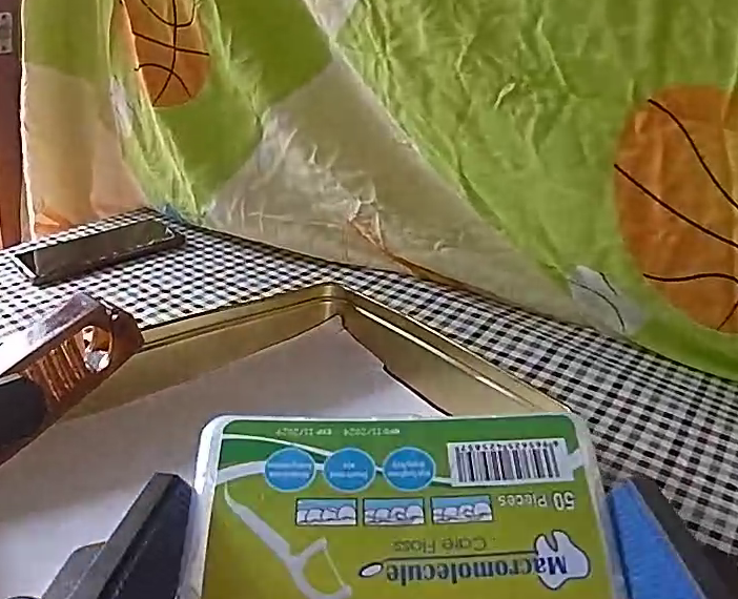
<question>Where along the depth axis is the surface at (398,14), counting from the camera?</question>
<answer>446 millimeters.</answer>
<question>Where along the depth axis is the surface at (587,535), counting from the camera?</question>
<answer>102 millimeters.</answer>
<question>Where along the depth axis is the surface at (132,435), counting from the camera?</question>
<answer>324 millimeters.</answer>
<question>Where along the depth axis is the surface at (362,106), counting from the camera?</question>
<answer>508 millimeters.</answer>
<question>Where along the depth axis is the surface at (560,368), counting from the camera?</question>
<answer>436 millimeters.</answer>
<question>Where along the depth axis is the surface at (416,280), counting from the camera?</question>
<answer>555 millimeters.</answer>
